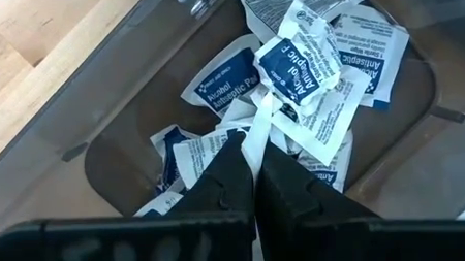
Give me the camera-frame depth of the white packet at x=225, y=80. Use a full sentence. In this image, the depth of the white packet at x=225, y=80 is roughly 6.7 inches.
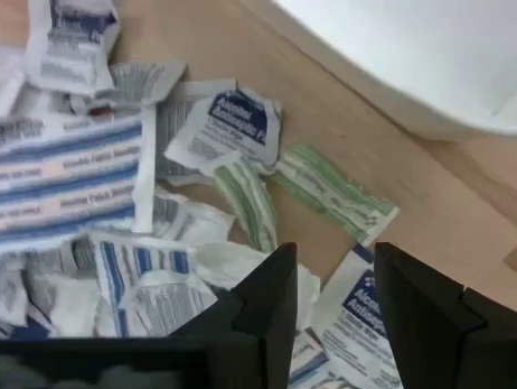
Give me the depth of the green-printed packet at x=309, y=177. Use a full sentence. In this image, the depth of the green-printed packet at x=309, y=177 is roughly 6.1 inches.
